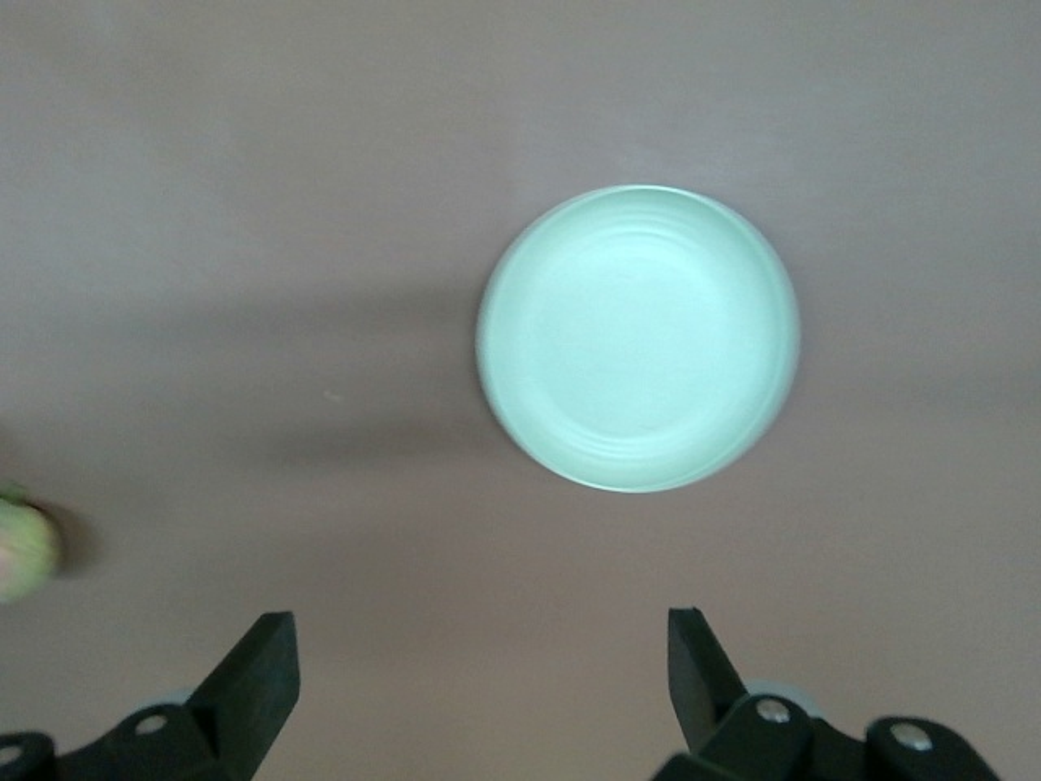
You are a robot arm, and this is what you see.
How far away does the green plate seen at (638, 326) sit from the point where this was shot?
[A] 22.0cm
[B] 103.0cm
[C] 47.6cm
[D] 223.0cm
C
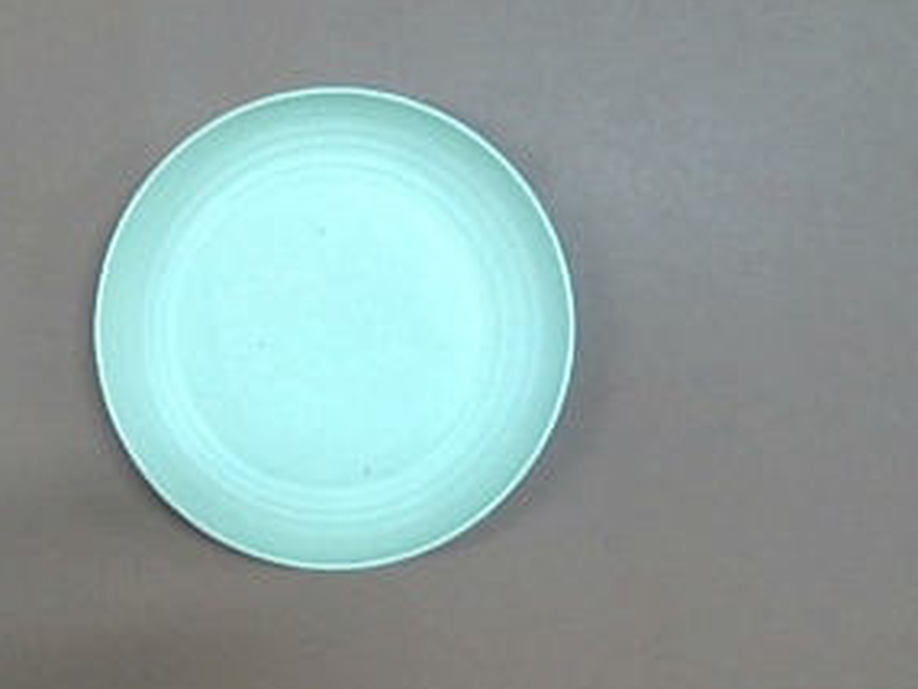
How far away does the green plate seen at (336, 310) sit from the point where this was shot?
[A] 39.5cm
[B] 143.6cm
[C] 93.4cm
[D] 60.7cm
D
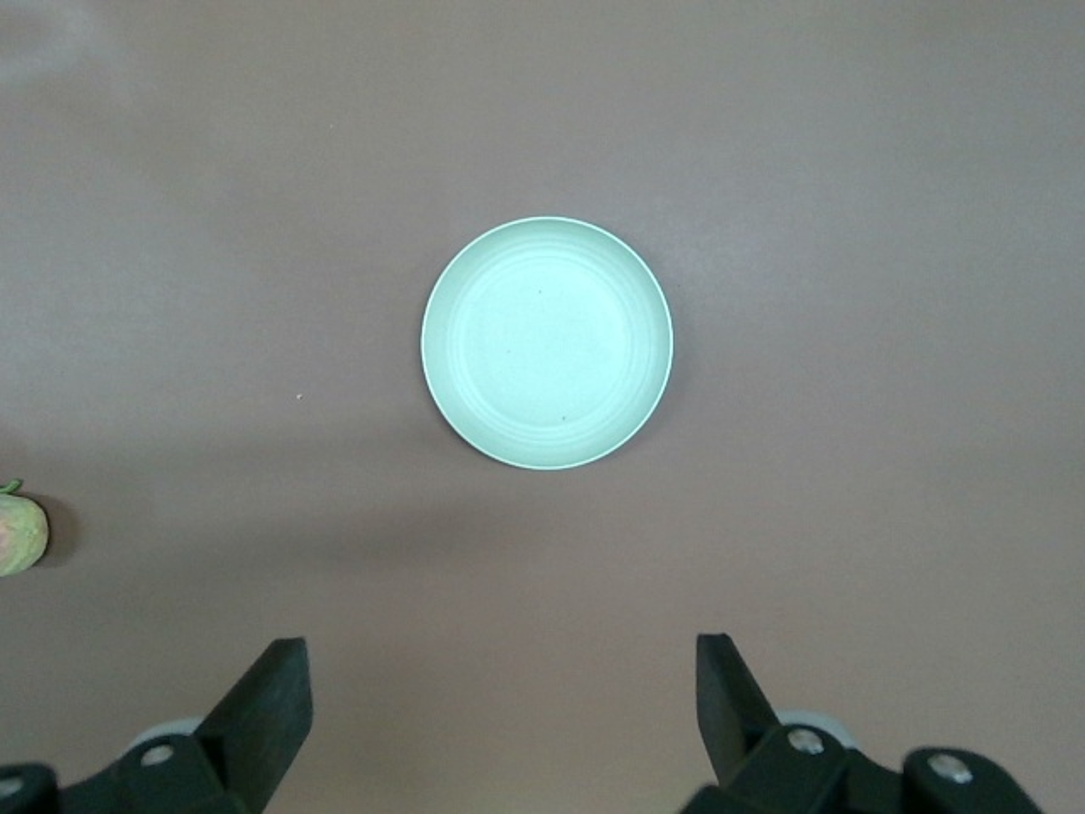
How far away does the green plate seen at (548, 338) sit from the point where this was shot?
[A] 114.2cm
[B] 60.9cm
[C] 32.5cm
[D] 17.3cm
B
